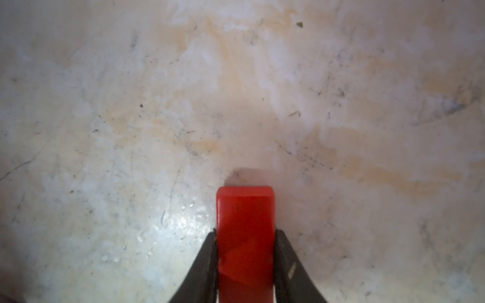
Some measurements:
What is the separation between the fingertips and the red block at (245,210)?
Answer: Estimated at 2.5 cm.
